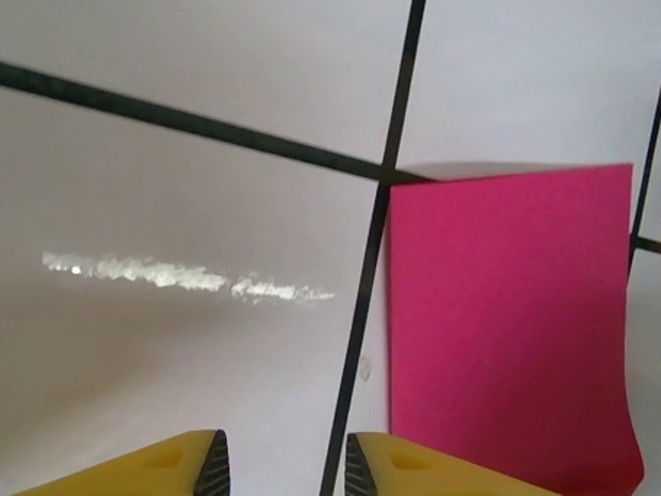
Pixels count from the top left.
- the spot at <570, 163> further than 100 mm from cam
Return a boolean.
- true
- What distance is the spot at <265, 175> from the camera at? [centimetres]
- It's 11.4 cm away.
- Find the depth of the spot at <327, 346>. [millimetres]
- The depth is 127 mm.
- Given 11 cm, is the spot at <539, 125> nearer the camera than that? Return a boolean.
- false
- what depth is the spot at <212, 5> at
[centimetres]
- I'd estimate 10.4 cm.
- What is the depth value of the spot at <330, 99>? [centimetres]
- The depth is 12.0 cm.
